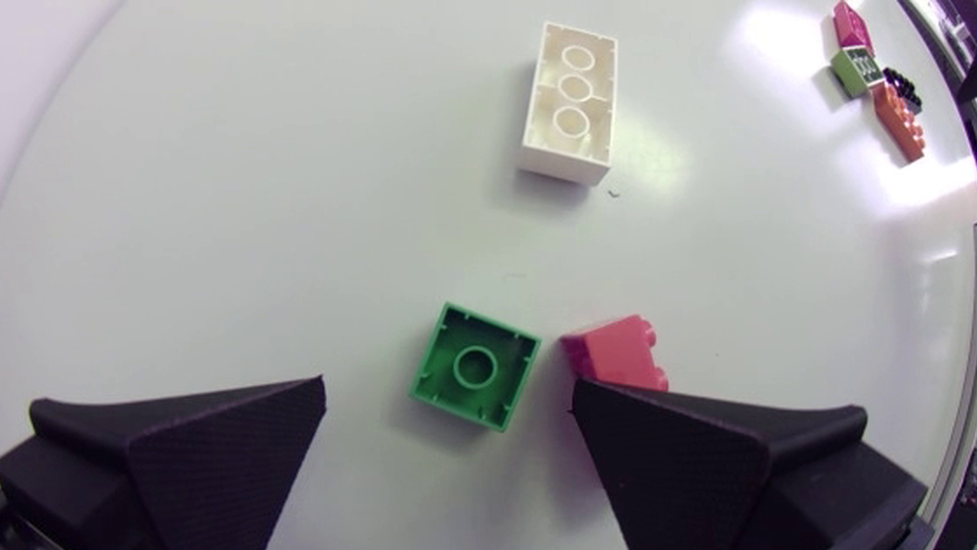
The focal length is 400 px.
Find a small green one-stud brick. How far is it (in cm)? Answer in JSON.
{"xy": [477, 360], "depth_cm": 12.1}
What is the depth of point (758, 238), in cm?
13.6
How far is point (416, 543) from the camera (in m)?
0.13
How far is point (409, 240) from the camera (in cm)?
14.7
